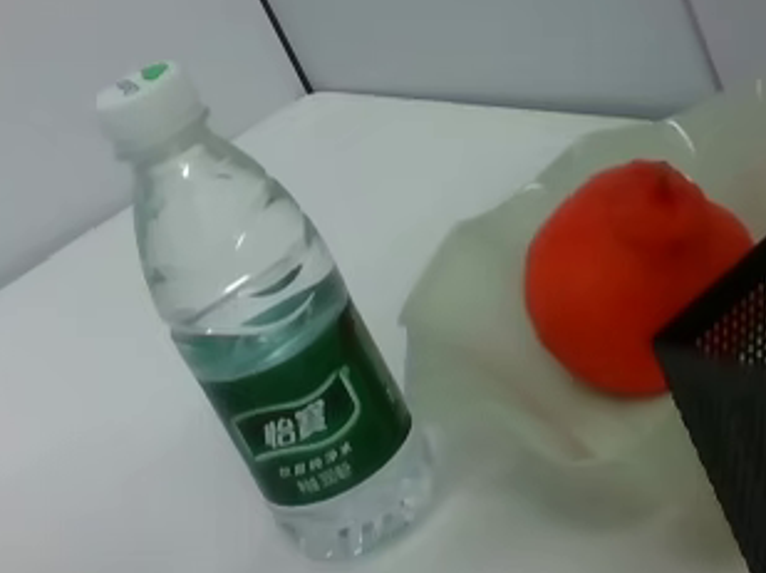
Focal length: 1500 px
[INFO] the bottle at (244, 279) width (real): 6 centimeters
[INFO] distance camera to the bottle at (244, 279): 48 centimeters
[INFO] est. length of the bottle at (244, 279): 18 centimeters
